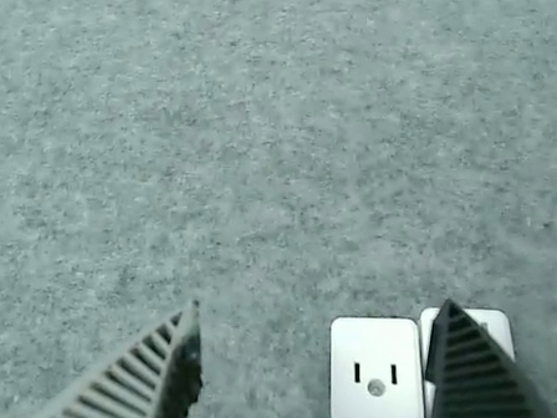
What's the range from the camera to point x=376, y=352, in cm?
18.9
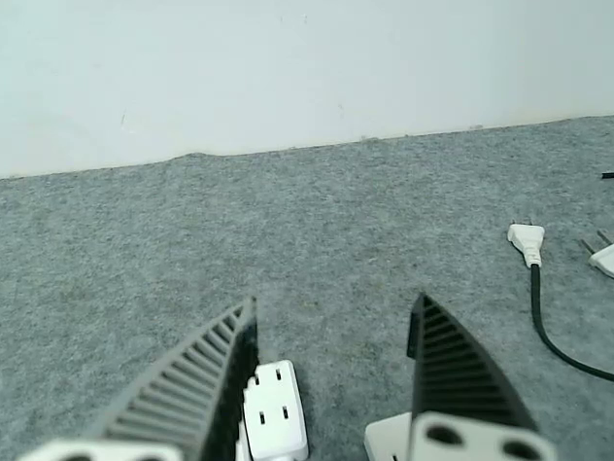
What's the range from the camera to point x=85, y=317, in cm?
29.9
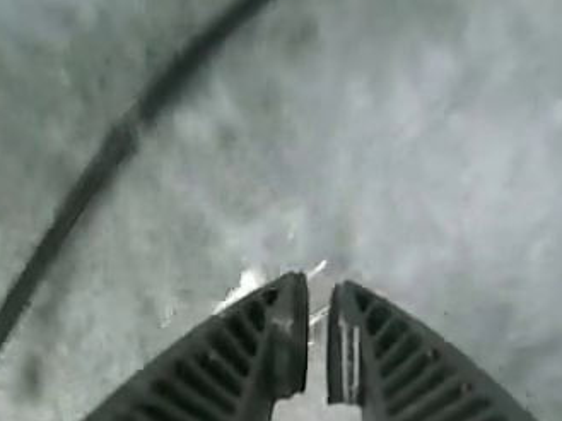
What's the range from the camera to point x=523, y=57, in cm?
18.6
